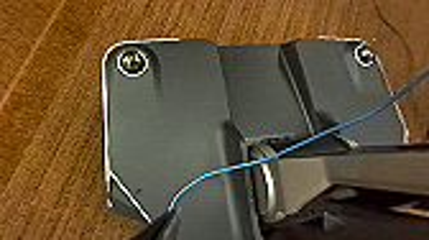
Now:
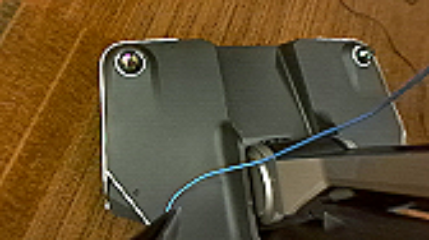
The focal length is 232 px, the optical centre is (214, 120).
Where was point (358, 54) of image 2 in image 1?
[361, 54]
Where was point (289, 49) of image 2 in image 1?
[292, 49]
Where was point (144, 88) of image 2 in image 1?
[146, 87]
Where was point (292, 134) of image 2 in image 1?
[294, 133]
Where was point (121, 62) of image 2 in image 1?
[123, 62]
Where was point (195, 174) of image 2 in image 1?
[196, 174]
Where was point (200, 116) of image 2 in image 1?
[202, 116]
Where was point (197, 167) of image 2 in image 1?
[199, 166]
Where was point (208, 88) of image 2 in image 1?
[210, 87]
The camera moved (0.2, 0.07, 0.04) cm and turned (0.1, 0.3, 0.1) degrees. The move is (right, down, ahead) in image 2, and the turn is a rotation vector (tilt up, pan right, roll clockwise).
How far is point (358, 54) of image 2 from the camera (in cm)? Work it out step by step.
In image 1: (361, 54)
Lens distortion: small
Without the rotation = (361, 54) rotated by (-0.1, -0.3, -0.1) degrees = (359, 54)
Parallax in x = 359 − 358 = 1 px, too small to triangulate
Estimated depth ≈ 56.3 cm
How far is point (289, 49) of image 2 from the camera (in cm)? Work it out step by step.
In image 1: (292, 49)
Lens distortion: small
Without the rotation = (292, 49) rotated by (-0.1, -0.3, -0.1) degrees = (290, 49)
Parallax in x = 290 − 289 = 1 px, too small to triangulate
Estimated depth ≈ 54.6 cm
